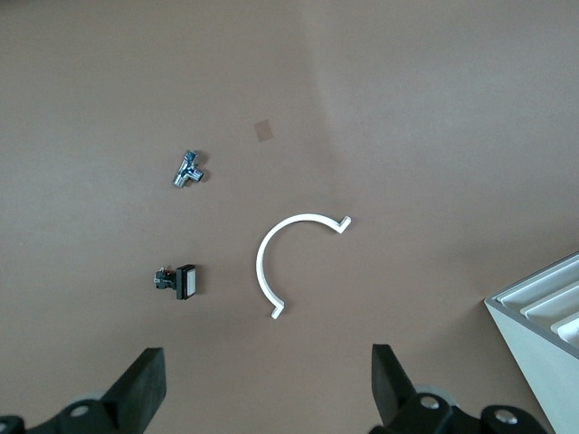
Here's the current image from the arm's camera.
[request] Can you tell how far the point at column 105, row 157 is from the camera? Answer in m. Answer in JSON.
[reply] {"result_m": 0.55}
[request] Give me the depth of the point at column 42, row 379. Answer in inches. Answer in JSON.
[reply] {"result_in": 23}
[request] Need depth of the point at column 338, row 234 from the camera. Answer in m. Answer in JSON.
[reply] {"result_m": 0.56}
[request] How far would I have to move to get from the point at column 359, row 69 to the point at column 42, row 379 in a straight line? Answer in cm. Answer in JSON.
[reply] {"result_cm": 73}
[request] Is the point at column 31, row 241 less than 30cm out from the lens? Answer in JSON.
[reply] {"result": false}
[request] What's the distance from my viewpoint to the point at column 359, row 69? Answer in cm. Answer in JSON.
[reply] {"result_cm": 53}
